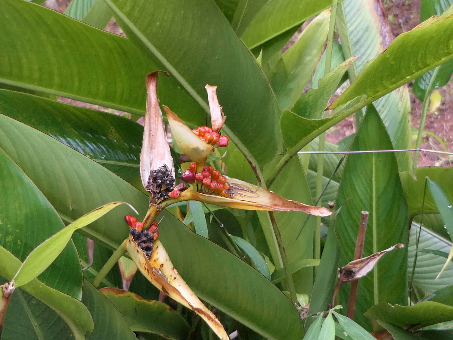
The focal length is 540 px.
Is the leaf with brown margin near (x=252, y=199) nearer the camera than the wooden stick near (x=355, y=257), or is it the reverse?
The leaf with brown margin
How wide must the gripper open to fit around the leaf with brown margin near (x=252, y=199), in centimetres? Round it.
About 3 cm
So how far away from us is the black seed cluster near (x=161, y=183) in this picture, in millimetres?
About 602 mm
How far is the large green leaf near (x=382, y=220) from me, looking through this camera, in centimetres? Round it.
About 90 cm
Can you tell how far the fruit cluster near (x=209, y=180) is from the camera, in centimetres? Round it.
About 62 cm
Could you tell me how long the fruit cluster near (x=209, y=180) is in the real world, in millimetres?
About 60 mm
